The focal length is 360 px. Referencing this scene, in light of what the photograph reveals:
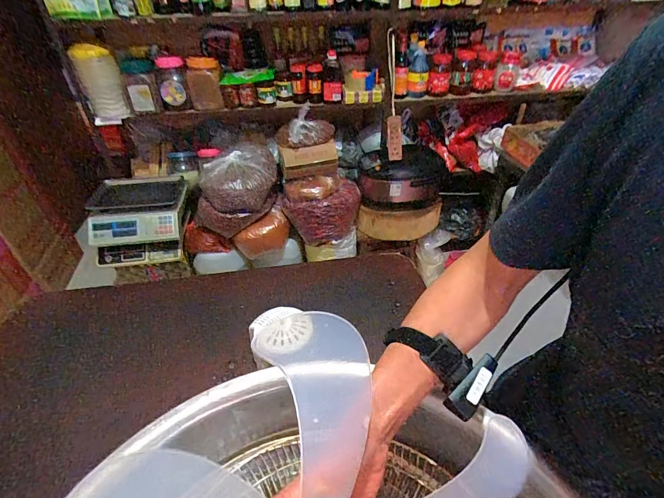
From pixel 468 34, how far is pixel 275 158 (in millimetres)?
908

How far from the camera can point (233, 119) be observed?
4.903 feet

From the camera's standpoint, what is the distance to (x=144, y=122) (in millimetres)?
1442

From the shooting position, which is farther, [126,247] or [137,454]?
[126,247]

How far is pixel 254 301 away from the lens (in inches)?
33.01

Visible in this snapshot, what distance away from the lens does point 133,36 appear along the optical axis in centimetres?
131.8

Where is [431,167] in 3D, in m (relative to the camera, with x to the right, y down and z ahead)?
(0.447, -0.367, 1.621)

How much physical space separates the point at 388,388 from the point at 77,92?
155.5 centimetres

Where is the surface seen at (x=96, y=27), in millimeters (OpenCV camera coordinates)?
(-813, -765, 1251)

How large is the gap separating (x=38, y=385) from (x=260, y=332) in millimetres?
433

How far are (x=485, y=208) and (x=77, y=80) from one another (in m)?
1.819

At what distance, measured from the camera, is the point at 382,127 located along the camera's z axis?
1.552m

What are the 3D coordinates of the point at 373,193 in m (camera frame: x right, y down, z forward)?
(0.166, -0.221, 1.435)

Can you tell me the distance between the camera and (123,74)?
128.4 centimetres

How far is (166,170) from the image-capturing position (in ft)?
5.278

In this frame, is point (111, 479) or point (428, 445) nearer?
point (111, 479)

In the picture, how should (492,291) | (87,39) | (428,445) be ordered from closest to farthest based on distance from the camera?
1. (492,291)
2. (428,445)
3. (87,39)

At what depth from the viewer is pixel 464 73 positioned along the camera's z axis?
4.447 ft

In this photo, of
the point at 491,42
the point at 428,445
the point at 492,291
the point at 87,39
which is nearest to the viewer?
the point at 492,291

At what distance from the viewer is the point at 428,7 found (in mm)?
1261

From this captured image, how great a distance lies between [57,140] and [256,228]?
0.893 metres

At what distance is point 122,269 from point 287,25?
3.731ft

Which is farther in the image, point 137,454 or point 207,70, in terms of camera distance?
point 207,70
